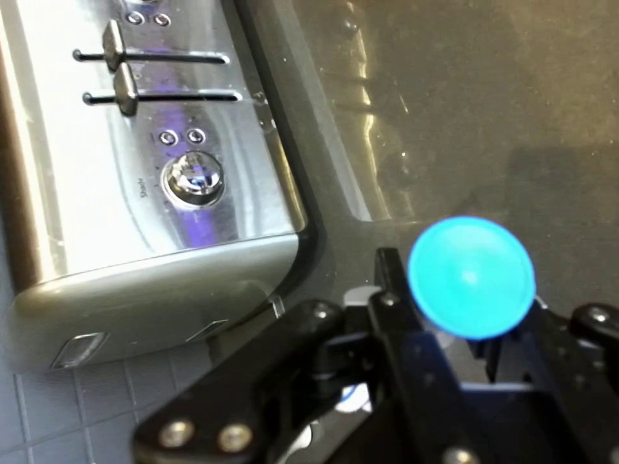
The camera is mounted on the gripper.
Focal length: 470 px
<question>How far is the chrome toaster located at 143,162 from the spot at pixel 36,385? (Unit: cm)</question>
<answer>29cm.</answer>
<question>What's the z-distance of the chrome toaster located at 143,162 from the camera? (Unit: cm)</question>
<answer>31cm.</answer>
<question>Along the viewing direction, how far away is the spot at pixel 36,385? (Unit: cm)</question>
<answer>47cm.</answer>
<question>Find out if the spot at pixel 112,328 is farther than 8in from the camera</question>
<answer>Yes.</answer>
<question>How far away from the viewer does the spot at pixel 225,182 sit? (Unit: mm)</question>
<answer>328mm.</answer>
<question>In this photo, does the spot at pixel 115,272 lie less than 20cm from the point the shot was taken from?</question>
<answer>No.</answer>
